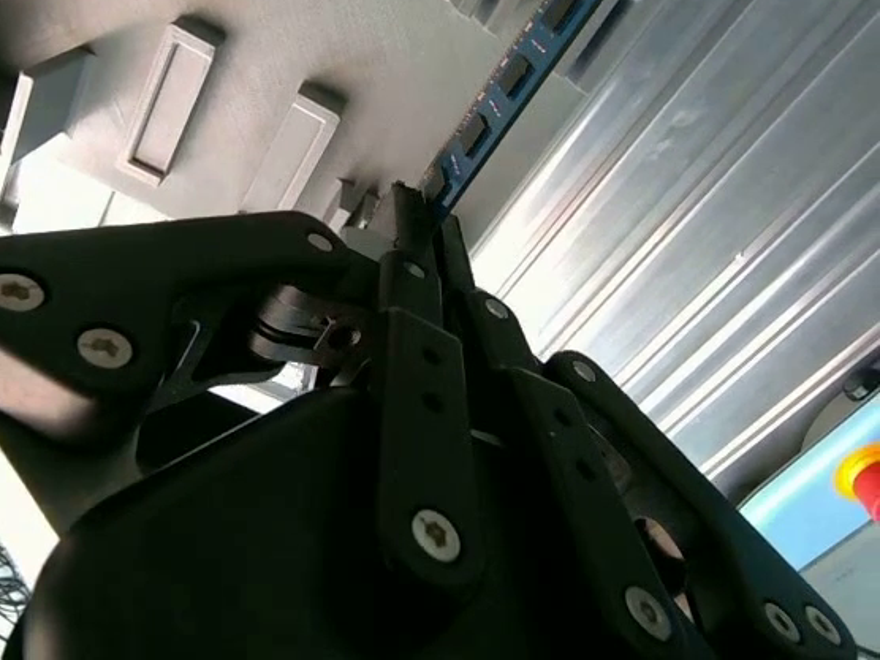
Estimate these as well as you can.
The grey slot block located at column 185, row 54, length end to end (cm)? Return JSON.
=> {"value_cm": 5.9}
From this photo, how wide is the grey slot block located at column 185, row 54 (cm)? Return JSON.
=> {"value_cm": 1.7}
